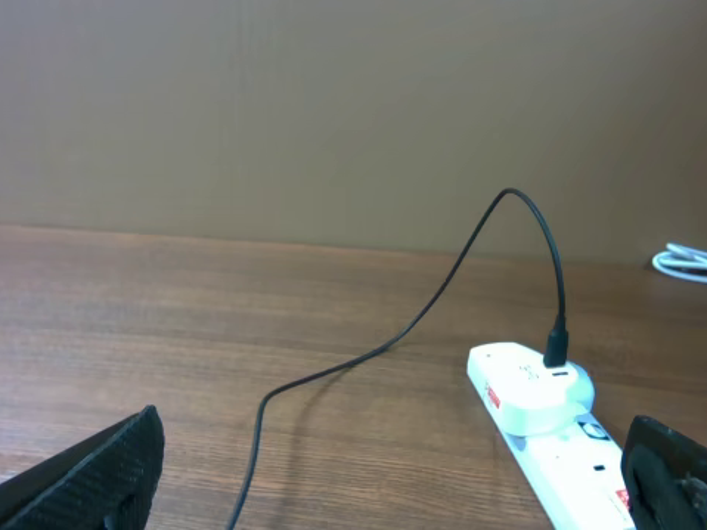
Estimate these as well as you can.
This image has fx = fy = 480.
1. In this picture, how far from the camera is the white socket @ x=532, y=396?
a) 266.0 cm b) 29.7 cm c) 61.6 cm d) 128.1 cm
b) 29.7 cm
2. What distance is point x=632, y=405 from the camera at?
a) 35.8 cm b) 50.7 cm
a) 35.8 cm
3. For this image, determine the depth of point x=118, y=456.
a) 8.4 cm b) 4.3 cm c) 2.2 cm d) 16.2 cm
a) 8.4 cm
